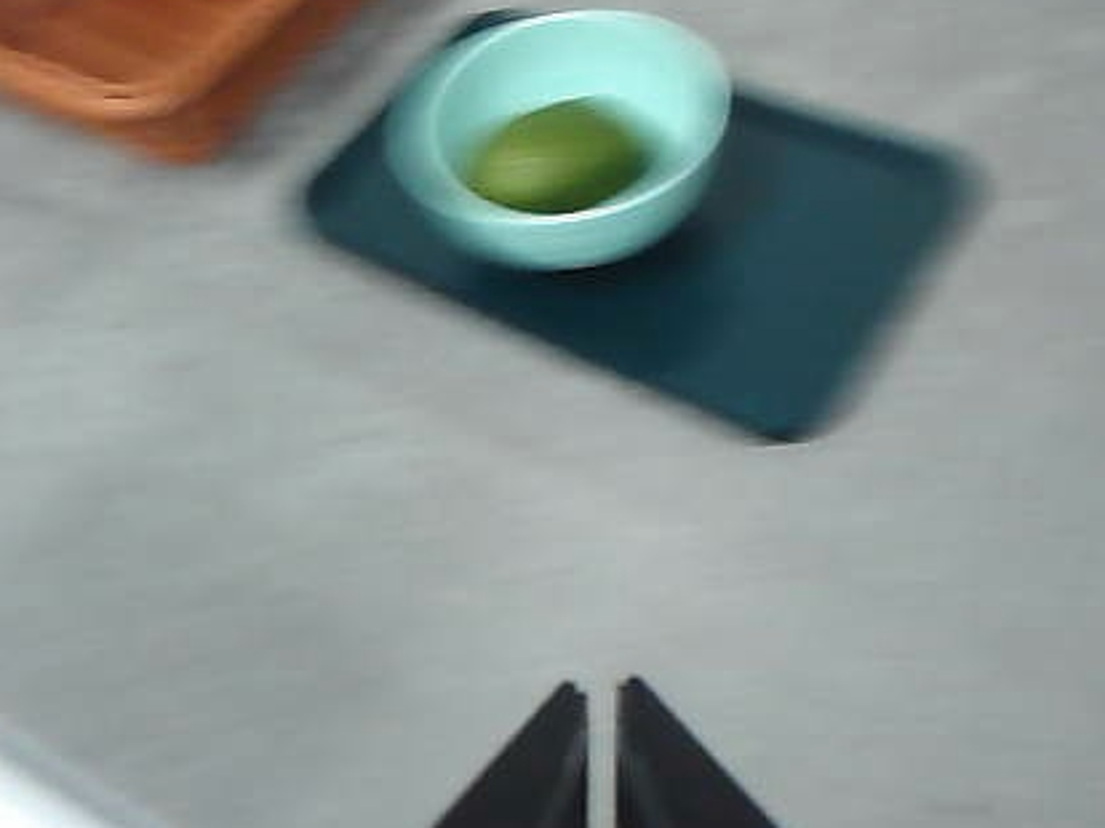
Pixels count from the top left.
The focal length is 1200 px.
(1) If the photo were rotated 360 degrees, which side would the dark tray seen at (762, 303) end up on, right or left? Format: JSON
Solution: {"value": "right"}
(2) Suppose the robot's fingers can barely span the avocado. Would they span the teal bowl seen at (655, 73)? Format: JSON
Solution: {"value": "no"}
